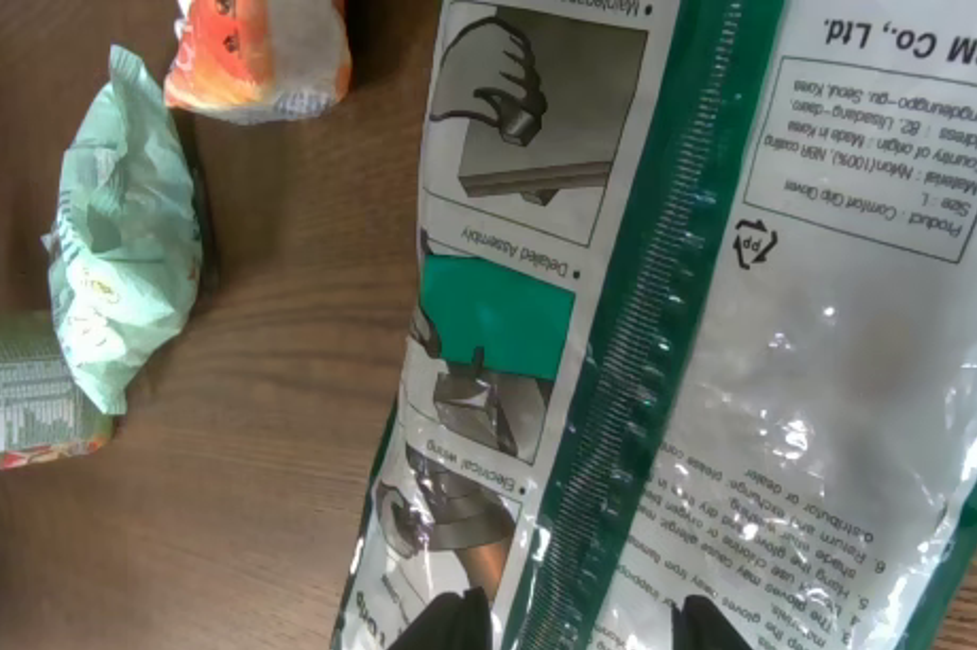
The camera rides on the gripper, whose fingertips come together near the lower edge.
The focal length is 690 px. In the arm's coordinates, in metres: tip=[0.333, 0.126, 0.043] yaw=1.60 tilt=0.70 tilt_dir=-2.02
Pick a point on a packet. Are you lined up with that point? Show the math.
Packet: at (260, 71)
Spot straight below the gripper: (693, 548)
Error right in the picture ≈ -0.101 m
Error up in the picture ≈ 0.096 m
Picture right, in the arm's axes = (cos(yaw), sin(yaw)) = (cos(1.60), sin(1.60)) = (-0.029, 1.000)
Picture up, in the arm's axes = (-sin(yaw), cos(yaw)) = (-1.000, -0.029)
Move = error right · picture right + error up · picture up = -0.101 · (-0.029, 1.000) + 0.096 · (-1.000, -0.029) = (-0.093, -0.104) m
New position = tip + move = (0.333, 0.126) + (-0.093, -0.104) = (0.240, 0.022) m
Distance to move = √((-0.093)² + (-0.104)²) = 0.140 m
Lined up (within 0.02 m)? 0.140 ≥ 0.02, so no
